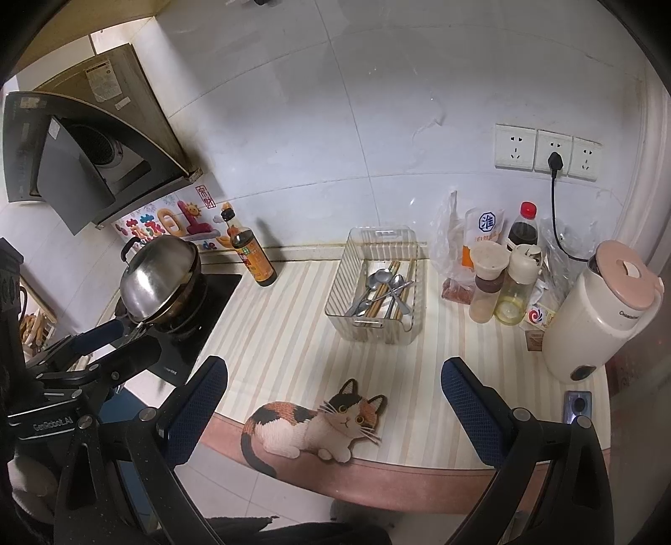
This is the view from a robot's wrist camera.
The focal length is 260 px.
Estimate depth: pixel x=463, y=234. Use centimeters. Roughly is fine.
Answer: 48 cm
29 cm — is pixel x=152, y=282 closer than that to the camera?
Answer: No
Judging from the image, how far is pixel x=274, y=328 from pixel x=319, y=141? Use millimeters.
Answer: 433 mm
